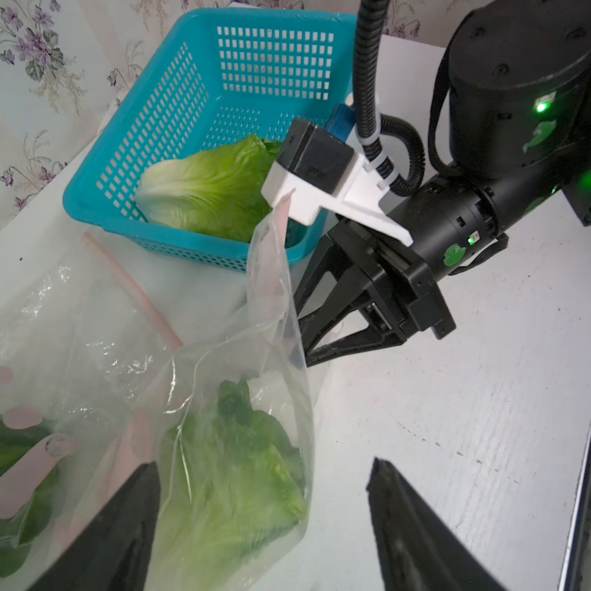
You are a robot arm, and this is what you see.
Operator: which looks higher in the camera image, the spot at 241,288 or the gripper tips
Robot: the spot at 241,288
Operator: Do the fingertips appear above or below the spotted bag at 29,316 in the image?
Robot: below
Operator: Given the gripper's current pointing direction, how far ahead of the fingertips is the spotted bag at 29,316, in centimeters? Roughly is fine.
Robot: 28 centimeters
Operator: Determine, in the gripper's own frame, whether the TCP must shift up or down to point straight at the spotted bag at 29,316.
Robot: down
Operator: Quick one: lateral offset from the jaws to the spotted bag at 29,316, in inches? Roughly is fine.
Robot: left 11 inches
